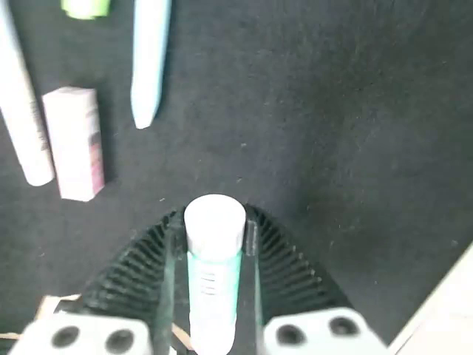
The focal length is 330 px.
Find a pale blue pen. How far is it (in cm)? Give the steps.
Position in the image: (151, 12)
Edge pixels: (133, 63), (164, 64)
Size in the image = √((164 - 133)² + (64 - 63)²) = 31 px
Actual size ≈ 1.4 cm
Distance = focal length × actual size / size in the image = 330 × 1.4 / 31 = 14.9 cm
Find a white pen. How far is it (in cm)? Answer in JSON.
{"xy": [18, 105], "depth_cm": 17.1}
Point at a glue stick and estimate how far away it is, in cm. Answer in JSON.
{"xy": [214, 217], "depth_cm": 12.0}
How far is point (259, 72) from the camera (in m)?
0.160
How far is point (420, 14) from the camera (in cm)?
14.3
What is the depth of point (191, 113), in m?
0.172
